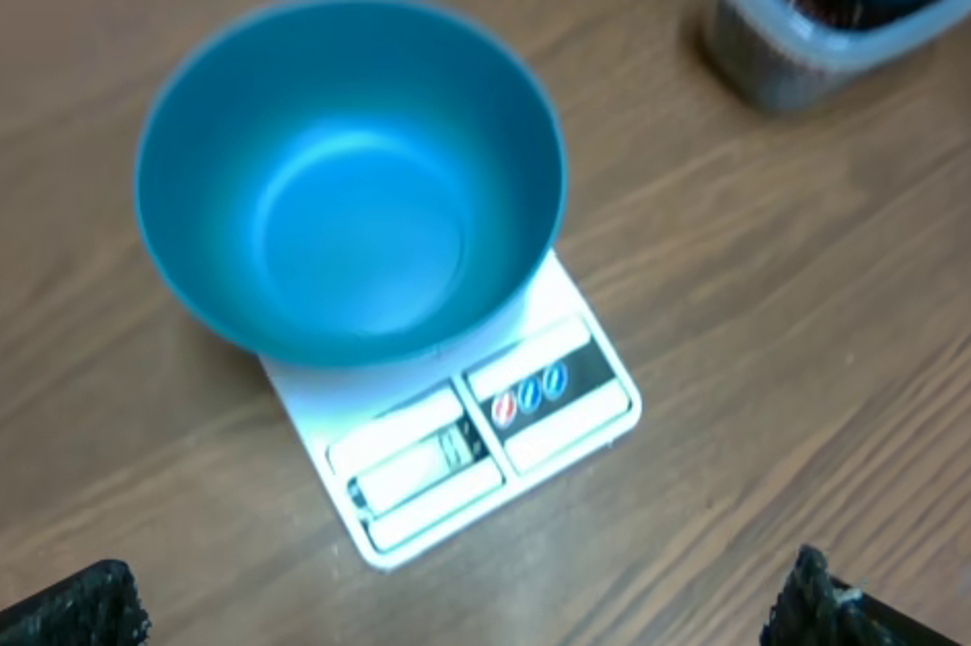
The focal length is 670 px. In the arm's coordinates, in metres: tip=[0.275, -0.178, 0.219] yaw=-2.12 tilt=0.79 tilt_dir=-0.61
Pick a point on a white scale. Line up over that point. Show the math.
White scale: pixel (437, 433)
Spot straight below the gripper: (434, 596)
Error right in the picture ≈ -0.001 m
Error up in the picture ≈ 0.073 m
Picture right, in the arm's axes = (cos(yaw), sin(yaw)) = (cos(-2.12), sin(-2.12)) = (-0.522, -0.853)
Picture up, in the arm's axes = (-sin(yaw), cos(yaw)) = (0.853, -0.522)
Move = error right * picture right + error up * picture up = -0.001 * (-0.522, -0.853) + 0.073 * (0.853, -0.522) = (0.063, -0.037) m
New position = tip + move = (0.275, -0.178) + (0.063, -0.037) = (0.338, -0.215) m
Length of the move = sqrt(0.063^2 + (-0.037)^2) = 0.073 m
Lined up to begin with (within 0.02 m)? 0.073 >= 0.02, so no
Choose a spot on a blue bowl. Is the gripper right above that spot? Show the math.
Blue bowl: pixel (350, 188)
Spot straight below the gripper: (434, 596)
Error right in the picture ≈ -0.048 m
Error up in the picture ≈ 0.190 m
Picture right, in the arm's axes = (cos(yaw), sin(yaw)) = (cos(-2.12), sin(-2.12)) = (-0.522, -0.853)
Picture up, in the arm's axes = (-sin(yaw), cos(yaw)) = (0.853, -0.522)
Move = error right * picture right + error up * picture up = -0.048 * (-0.522, -0.853) + 0.190 * (0.853, -0.522) = (0.187, -0.058) m
New position = tip + move = (0.275, -0.178) + (0.187, -0.058) = (0.462, -0.236) m
Length of the move = sqrt(0.187^2 + (-0.058)^2) = 0.196 m
Lined up (within 0.02 m)? 0.196 >= 0.02, so no
